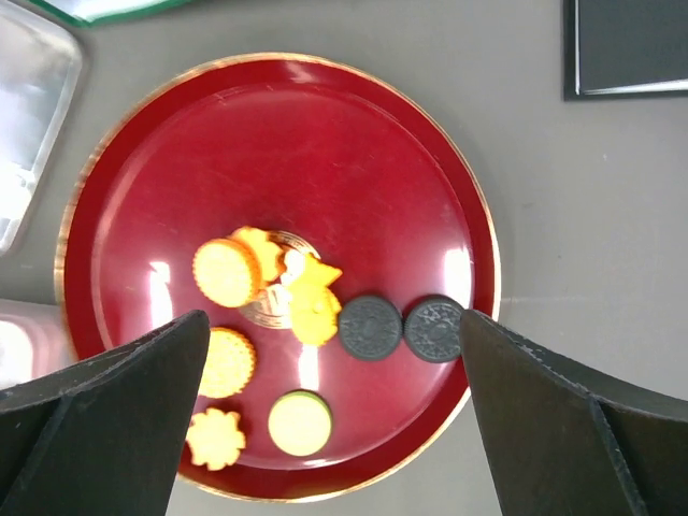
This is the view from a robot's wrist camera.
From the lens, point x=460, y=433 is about 30.0 cm away.
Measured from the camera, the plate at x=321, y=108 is 29.6 cm away.
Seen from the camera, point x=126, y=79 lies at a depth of 31.0 cm.
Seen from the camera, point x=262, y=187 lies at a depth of 30.2 cm.
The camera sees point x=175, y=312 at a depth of 30.9 cm.
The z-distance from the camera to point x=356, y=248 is 29.8 cm.
